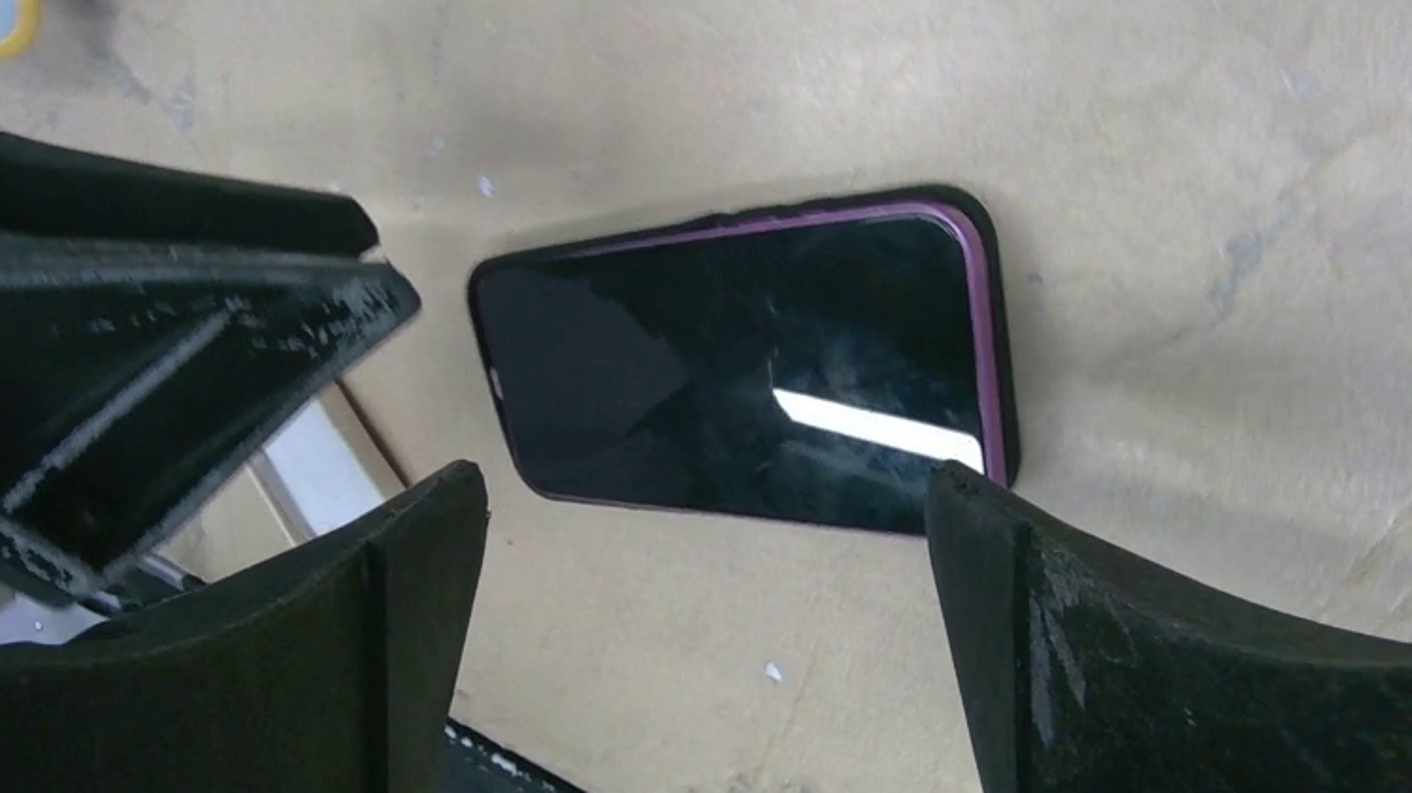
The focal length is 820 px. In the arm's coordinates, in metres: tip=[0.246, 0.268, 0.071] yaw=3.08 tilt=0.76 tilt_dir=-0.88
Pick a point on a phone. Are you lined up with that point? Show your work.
Phone: pixel (747, 362)
Spot straight below the gripper: (817, 399)
Error right in the picture ~ -0.018 m
Error up in the picture ~ 0.006 m
Picture right, in the arm's axes = (cos(yaw), sin(yaw)) = (cos(3.08), sin(3.08)) = (-0.998, 0.062)
Picture up, in the arm's axes = (-sin(yaw), cos(yaw)) = (-0.062, -0.998)
Move = error right * picture right + error up * picture up = -0.018 * (-0.998, 0.062) + 0.006 * (-0.062, -0.998) = (0.018, -0.007) m
Target = tip + move = (0.246, 0.268) + (0.018, -0.007) = (0.264, 0.261) m
Distance to move = sqrt(0.018**2 + (-0.007)**2) = 0.019 m
Lined up (within 0.02 m)? 0.019 < 0.02, so yes
